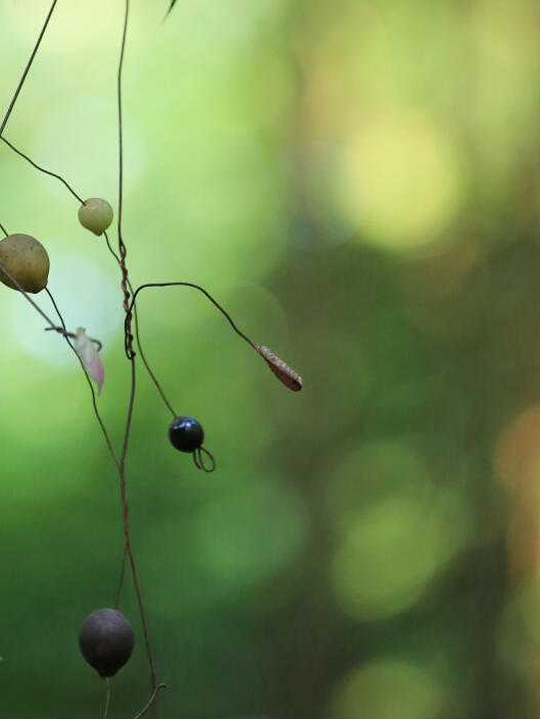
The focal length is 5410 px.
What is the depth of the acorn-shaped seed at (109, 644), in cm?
178.5
